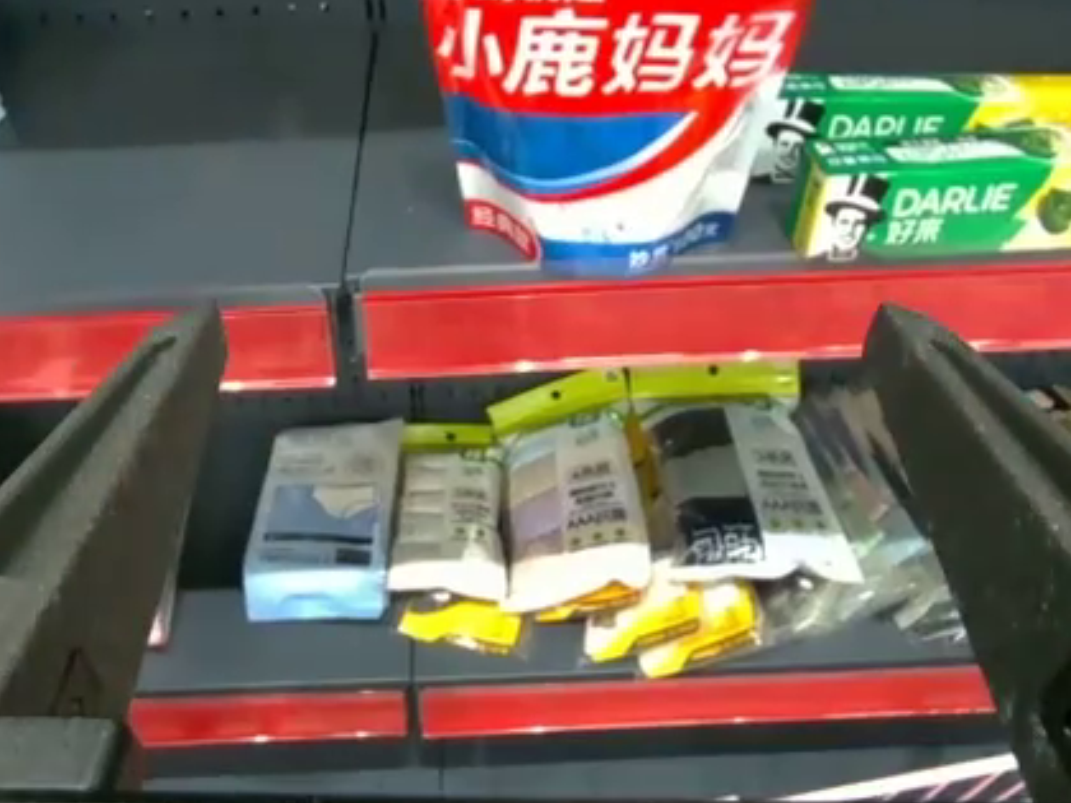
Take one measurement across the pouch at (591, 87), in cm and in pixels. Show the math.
Actual size ≈ 13.3 cm
Edge pixels: (442, 87), (779, 87)
Apparent size = 779 − 442 = 337 px
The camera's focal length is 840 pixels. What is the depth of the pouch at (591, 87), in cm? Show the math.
Distance from the camera = focal length × actual size ÷ apparent size = 840 × 13.3 ÷ 337 = 33.2 cm
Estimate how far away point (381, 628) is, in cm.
70.9
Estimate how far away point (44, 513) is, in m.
0.086
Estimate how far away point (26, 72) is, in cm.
54.8
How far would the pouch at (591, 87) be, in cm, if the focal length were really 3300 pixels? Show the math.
Distance from the camera = focal length × actual size ÷ apparent size = 3300 × 13.3 ÷ 337 = 130.2 cm
